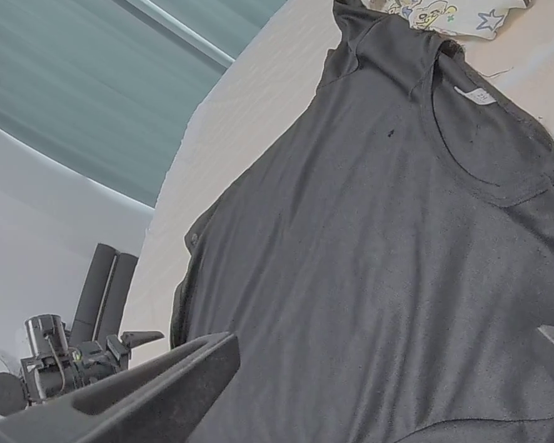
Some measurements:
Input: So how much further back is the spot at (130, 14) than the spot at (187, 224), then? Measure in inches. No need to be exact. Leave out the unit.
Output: 29
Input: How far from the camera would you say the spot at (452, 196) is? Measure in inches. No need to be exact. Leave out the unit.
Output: 8
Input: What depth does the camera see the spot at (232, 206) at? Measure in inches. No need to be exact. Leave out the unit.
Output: 22
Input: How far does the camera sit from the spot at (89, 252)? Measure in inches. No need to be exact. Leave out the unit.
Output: 98
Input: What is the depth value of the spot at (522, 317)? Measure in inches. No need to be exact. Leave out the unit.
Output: 6
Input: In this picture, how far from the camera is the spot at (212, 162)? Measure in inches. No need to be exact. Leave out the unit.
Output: 33
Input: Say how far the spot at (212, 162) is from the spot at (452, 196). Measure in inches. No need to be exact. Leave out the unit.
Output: 28
